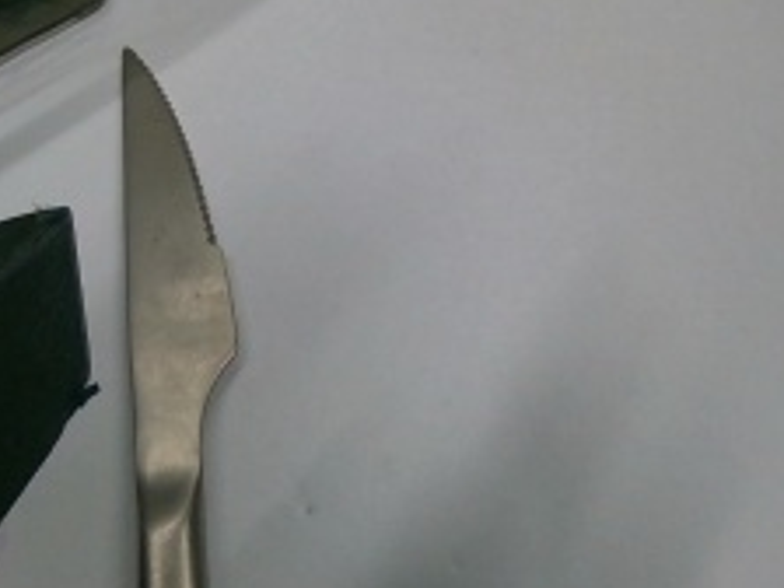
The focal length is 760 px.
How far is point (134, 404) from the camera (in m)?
0.144
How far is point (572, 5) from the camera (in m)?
0.243
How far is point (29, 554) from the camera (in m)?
0.127
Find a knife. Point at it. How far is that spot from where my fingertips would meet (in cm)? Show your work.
Where the fingertips would meet: pixel (446, 236), depth: about 11.4 cm
Knife: pixel (169, 344), depth: about 15.1 cm
Ahead = object depth - fingertip depth = 15.1 - 11.4 = 3.7 cm
Right of the fingertips: about -5.2 cm
Down from the fingertips: about 2.4 cm
Straight-line distance = sqrt(ahead^2 + right^2 + down^2) = sqrt(3.7^2 + (-5.2)^2 + 2.4^2) = 6.8 cm
